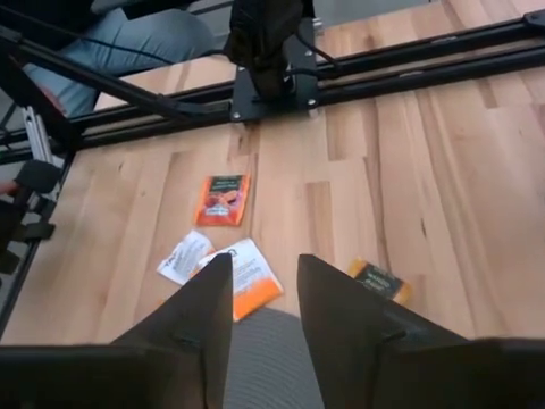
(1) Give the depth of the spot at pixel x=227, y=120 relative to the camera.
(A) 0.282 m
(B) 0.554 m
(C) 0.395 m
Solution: (B) 0.554 m
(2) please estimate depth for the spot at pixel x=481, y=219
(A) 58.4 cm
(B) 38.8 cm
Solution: (B) 38.8 cm
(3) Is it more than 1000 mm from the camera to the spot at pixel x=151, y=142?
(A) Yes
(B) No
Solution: (B) No
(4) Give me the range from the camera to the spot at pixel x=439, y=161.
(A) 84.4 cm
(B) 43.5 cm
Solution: (B) 43.5 cm
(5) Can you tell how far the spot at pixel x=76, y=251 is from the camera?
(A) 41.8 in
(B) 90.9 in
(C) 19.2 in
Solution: (C) 19.2 in
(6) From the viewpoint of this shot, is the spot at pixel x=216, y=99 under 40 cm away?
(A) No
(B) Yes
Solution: (A) No
